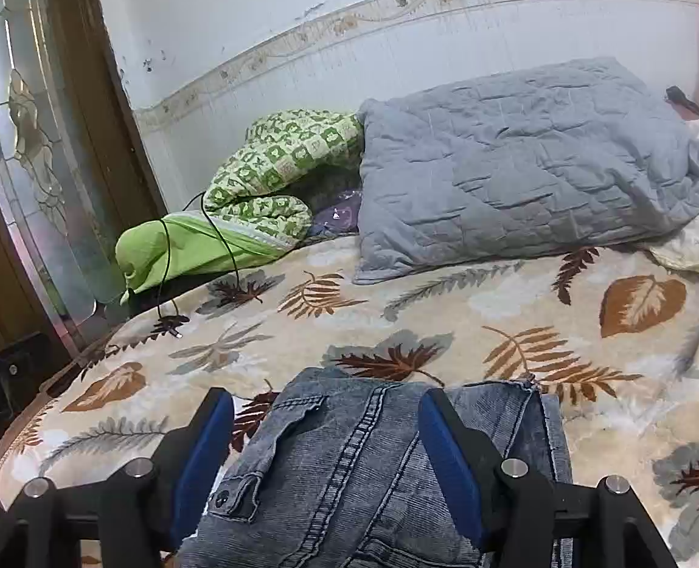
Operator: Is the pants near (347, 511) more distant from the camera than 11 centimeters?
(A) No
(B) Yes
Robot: (B) Yes
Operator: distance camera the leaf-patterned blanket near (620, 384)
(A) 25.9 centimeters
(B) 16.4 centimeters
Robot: (A) 25.9 centimeters
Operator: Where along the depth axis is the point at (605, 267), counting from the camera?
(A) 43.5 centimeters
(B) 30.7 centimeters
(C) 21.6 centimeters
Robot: (A) 43.5 centimeters
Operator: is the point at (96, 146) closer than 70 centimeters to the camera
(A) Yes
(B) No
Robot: (B) No
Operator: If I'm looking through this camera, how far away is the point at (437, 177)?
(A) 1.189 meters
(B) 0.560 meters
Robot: (B) 0.560 meters
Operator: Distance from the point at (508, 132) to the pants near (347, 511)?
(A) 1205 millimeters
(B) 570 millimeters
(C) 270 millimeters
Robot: (B) 570 millimeters
